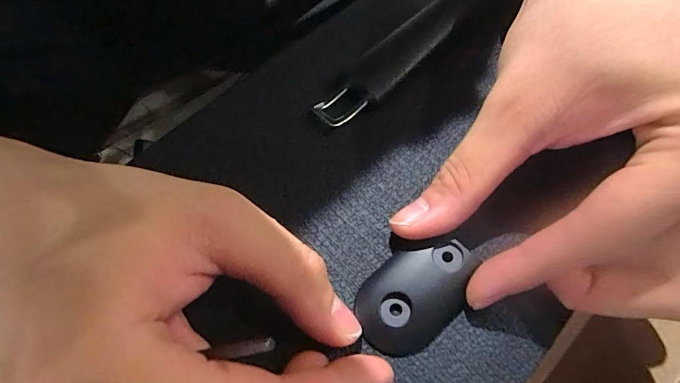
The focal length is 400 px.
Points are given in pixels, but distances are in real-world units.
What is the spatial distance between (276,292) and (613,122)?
4.56 inches

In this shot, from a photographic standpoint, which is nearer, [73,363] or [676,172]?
[73,363]

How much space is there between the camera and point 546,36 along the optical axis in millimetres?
134

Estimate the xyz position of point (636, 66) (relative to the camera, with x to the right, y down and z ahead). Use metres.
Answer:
(0.087, -0.037, 0.118)

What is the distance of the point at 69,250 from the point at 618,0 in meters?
0.172

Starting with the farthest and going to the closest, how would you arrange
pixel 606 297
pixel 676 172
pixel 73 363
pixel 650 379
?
pixel 650 379
pixel 606 297
pixel 676 172
pixel 73 363

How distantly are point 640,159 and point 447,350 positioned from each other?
8.5 cm

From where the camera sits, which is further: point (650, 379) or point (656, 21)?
point (650, 379)

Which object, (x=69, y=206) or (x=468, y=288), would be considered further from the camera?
(x=468, y=288)

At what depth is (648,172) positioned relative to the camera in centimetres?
11.1

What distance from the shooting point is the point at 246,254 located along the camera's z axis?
4.83 inches

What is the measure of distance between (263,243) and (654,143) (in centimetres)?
11.6

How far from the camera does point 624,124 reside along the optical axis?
4.78 inches

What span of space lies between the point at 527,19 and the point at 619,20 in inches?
1.15

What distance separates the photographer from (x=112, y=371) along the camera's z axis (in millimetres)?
81

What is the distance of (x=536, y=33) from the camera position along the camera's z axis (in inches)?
5.37

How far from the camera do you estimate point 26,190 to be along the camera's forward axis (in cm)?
11.6

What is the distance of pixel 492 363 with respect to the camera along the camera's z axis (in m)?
0.137

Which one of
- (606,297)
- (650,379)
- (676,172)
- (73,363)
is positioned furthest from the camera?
(650,379)

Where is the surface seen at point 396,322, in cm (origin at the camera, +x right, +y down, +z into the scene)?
(2.0, 4.6, 14.1)

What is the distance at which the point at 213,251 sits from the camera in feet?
0.397

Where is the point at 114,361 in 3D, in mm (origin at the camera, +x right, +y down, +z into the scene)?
(-46, 35, 82)
